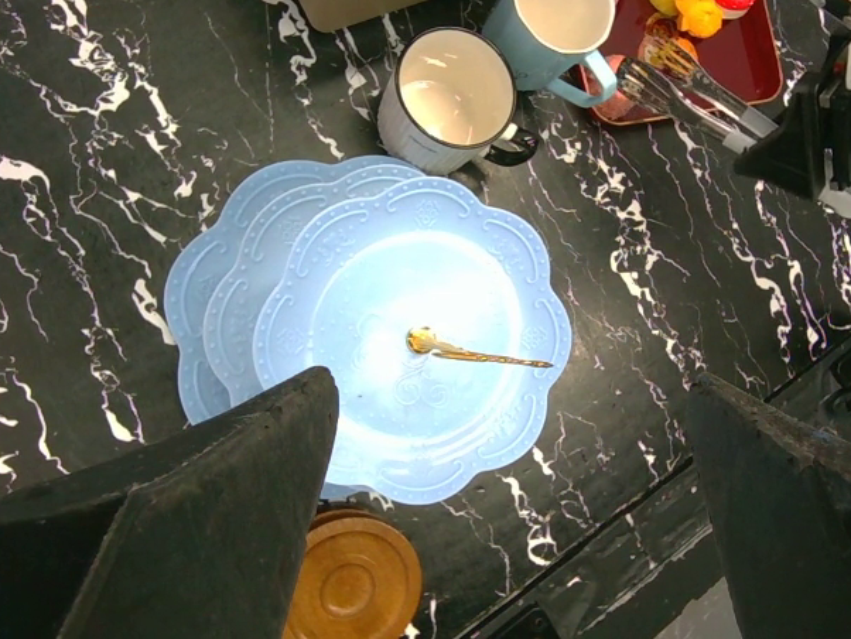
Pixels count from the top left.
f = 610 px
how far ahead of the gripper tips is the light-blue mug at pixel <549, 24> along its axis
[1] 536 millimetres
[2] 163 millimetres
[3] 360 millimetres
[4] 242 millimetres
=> [3]
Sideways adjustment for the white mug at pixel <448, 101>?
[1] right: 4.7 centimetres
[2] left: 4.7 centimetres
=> [2]
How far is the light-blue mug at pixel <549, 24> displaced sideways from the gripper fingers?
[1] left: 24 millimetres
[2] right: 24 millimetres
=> [2]
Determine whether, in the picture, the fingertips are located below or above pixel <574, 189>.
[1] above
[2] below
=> [2]
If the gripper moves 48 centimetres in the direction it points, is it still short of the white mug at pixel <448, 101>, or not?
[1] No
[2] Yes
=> [1]
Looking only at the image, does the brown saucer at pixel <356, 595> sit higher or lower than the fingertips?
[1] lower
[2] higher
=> [1]
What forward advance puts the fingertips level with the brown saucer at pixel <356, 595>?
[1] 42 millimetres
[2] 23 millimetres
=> [1]
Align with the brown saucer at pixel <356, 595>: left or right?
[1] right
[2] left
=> [2]
